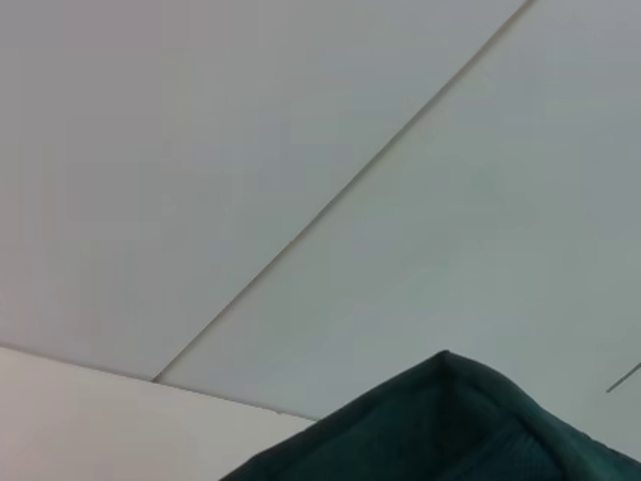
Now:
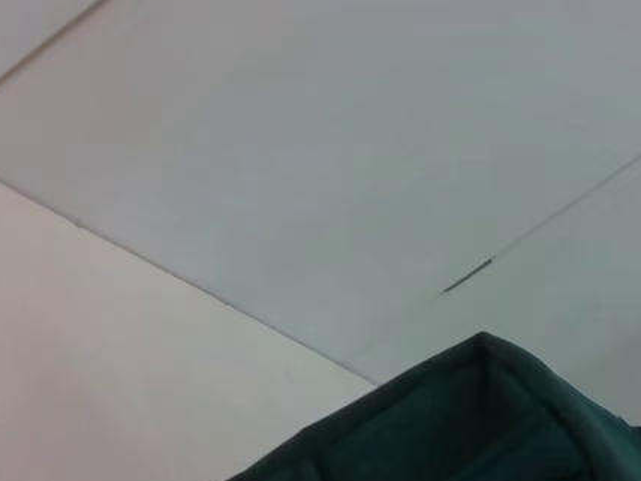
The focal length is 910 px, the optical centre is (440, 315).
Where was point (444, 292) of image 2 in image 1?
[602, 393]
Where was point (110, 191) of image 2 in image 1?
[297, 381]
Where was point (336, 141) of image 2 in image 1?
[482, 303]
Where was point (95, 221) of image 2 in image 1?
[287, 404]
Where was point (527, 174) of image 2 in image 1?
out of view
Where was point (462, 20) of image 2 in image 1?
[582, 189]
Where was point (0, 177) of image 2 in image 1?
[211, 391]
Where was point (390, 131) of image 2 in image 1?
[529, 284]
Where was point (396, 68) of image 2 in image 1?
[527, 238]
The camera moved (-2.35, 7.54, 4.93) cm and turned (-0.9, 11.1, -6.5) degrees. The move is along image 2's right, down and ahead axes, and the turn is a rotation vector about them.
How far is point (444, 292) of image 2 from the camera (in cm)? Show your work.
Match in image 1: (602, 393)
Lens distortion: small
Without the rotation = (602, 393) rotated by (0.9, -11.1, 6.5) degrees = (415, 385)
Shift in y = 385 − 292 = 93 px
Pixels from centre = 385 − 315 = 70 px
Depth = (focal length × move down − pixels from centre × move ahead) ÷ shift = (910 × 7.54 − 70 × 4.93) ÷ 93 = (6861.4 − 345.1) ÷ 93 = 6516.3 ÷ 93 = 70.1 cm
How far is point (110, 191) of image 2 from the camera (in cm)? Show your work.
Match in image 1: (297, 381)
Lens distortion: small
Without the rotation = (297, 381) rotated by (0.9, -11.1, 6.5) degrees = (103, 342)
Shift in y = 342 − 191 = 151 px
Pixels from centre = 342 − 315 = 27 px
Depth = (focal length × move down − pixels from centre × move ahead) ÷ shift = (910 × 7.54 − 27 × 4.93) ÷ 151 = (6861.4 − 133.11) ÷ 151 = 6728.29 ÷ 151 = 44.6 cm
